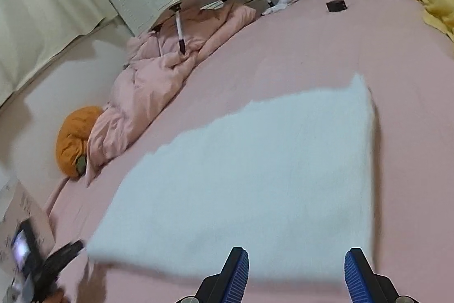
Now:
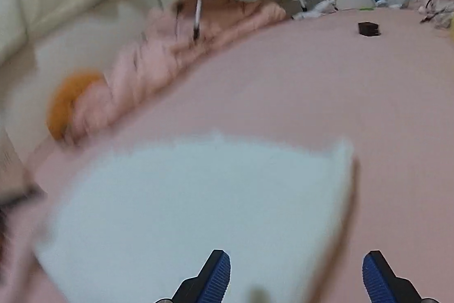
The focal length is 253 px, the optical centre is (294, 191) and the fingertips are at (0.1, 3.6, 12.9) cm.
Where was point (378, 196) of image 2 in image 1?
[390, 108]
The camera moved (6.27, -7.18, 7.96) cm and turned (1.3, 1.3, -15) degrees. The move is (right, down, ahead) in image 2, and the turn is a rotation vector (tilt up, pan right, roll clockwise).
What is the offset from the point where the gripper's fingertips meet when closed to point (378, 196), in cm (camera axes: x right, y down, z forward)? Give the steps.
In image 1: (390, 108)
Lens distortion: too large to triangulate
Depth by eye ≈ 21.1 cm
Right of the camera ≈ 7.3 cm
Down from the camera ≈ 0.4 cm
From the fingertips = (right, down, depth) - fingertips = (7.3, 0.4, 21.1) - (0.1, 3.6, 12.9) = (7.2, -3.2, 8.2) cm
Between the fingers? no
